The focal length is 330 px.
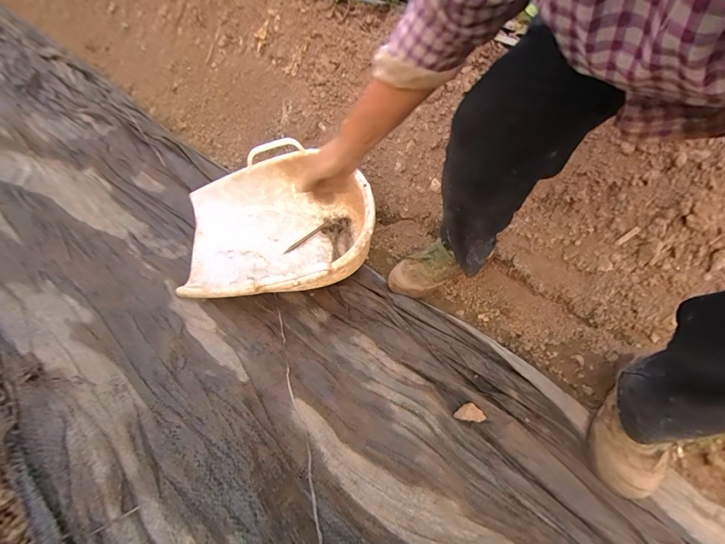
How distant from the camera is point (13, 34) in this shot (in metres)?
1.646

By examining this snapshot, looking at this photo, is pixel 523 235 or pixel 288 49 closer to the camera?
pixel 523 235

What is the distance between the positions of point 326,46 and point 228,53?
1.461 ft

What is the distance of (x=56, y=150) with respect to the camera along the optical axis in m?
0.997

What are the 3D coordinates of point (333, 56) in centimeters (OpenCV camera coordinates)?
(-8.5, -63.8, 97.3)

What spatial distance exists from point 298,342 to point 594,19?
0.569m

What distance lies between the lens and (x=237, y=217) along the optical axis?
0.822m

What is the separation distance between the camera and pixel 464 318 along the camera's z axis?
0.718 meters

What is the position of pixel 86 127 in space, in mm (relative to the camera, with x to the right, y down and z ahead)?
(-959, -502, 1141)

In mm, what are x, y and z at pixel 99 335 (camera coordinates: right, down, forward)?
(-344, 83, 428)

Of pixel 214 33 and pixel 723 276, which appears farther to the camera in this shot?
pixel 214 33

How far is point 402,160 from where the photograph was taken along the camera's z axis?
2.821ft

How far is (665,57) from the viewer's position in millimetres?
187

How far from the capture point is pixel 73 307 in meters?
0.453

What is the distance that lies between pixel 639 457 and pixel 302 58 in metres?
1.251

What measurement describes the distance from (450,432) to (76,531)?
0.453 m

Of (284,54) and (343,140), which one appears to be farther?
(284,54)

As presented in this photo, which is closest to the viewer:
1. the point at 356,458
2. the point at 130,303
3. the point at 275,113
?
the point at 356,458

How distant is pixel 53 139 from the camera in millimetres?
1074

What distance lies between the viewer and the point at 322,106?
3.192 ft

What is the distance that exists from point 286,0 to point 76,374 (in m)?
1.233

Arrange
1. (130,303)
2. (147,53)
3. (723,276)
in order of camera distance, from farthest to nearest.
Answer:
1. (147,53)
2. (723,276)
3. (130,303)

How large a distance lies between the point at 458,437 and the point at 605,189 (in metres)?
0.577
